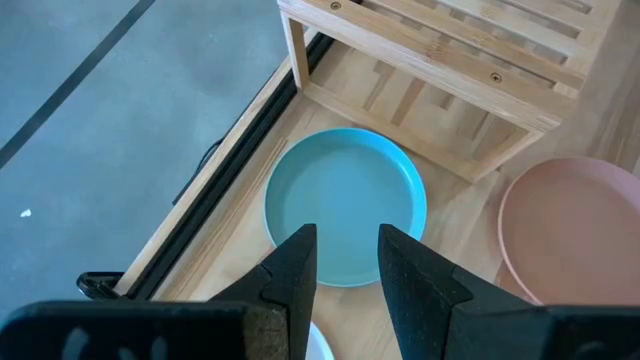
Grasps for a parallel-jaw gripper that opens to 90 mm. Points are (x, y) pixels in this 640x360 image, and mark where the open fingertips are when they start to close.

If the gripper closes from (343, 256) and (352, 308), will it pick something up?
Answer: Yes

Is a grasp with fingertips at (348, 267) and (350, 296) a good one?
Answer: Yes

